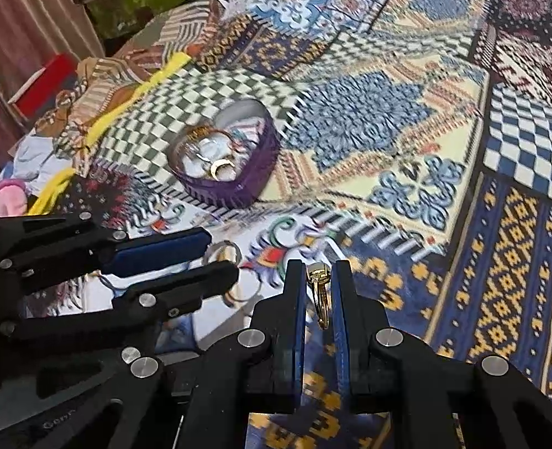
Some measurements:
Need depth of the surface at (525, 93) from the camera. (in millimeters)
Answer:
About 261 mm from the camera.
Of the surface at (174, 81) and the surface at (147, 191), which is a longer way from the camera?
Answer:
The farther one is the surface at (174, 81).
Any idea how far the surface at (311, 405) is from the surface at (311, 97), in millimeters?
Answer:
About 267 mm apart.
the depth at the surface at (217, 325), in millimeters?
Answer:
Somewhere near 184 mm.
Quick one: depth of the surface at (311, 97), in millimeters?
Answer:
Roughly 312 mm.
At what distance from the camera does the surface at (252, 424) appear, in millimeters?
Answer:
Looks like 142 mm.
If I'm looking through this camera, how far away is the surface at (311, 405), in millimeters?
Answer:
Maybe 144 mm.
